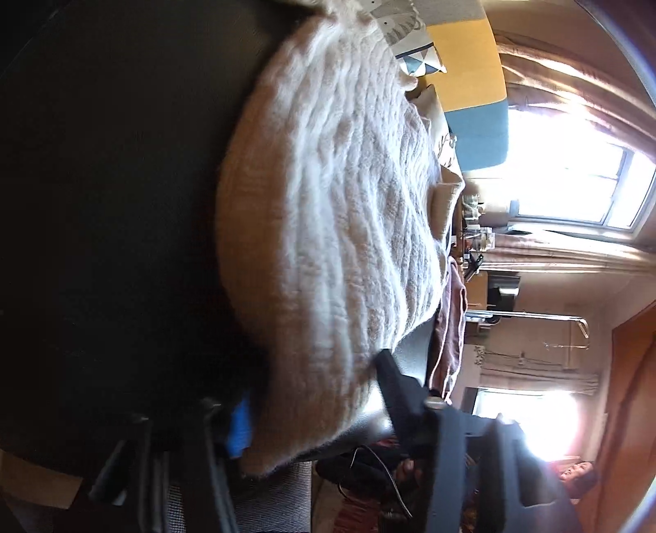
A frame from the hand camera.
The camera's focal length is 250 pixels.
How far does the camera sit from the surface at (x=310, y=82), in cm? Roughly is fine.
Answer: 11 centimeters or so.
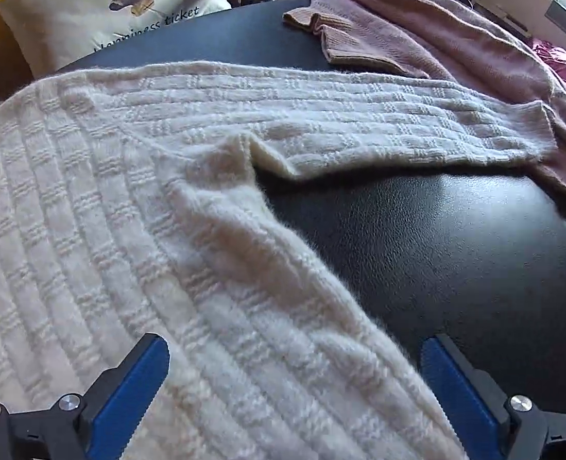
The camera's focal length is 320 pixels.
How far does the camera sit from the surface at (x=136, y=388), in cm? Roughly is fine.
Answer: 8 centimeters or so.
